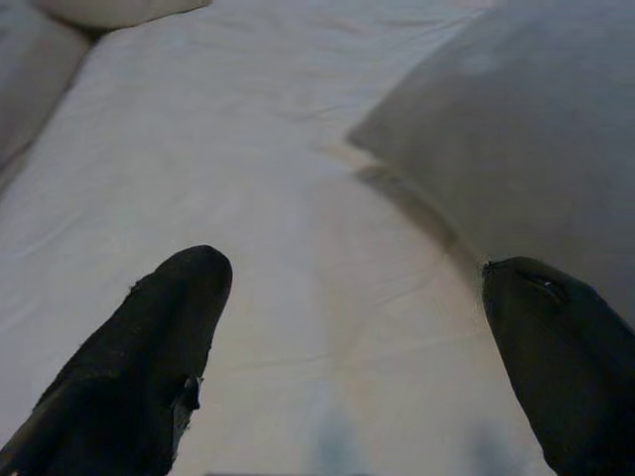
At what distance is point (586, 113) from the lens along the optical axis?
213 millimetres

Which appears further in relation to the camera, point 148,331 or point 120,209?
point 120,209

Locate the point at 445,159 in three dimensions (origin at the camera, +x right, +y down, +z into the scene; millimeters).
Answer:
(84, -53, 267)

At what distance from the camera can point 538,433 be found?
79 millimetres

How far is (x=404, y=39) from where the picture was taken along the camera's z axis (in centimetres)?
54.4

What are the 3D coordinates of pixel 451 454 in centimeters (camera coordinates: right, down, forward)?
(6.9, 11.4, 21.0)

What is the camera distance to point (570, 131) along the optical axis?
8.42 inches

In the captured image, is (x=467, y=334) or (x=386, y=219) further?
(x=386, y=219)

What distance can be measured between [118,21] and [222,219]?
0.768 meters

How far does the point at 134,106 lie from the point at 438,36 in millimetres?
441

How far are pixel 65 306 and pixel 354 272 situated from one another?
0.829 ft

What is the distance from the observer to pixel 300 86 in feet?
1.700

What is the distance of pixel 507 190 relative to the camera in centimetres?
22.9

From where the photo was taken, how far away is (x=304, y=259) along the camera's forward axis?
321 mm

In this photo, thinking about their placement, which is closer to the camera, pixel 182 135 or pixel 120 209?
pixel 120 209

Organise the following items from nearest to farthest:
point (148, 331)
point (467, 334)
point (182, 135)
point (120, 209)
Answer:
point (148, 331)
point (467, 334)
point (120, 209)
point (182, 135)

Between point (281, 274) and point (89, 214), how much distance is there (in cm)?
25.2

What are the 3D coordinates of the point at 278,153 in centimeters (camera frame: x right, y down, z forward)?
(-4.5, -9.1, 42.7)

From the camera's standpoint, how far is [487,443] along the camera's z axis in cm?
21.0

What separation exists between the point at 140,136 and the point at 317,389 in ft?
1.399

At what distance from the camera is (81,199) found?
1.485 feet

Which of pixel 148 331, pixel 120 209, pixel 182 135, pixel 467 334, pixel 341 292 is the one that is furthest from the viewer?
pixel 182 135

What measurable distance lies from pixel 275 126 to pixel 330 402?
1.068ft
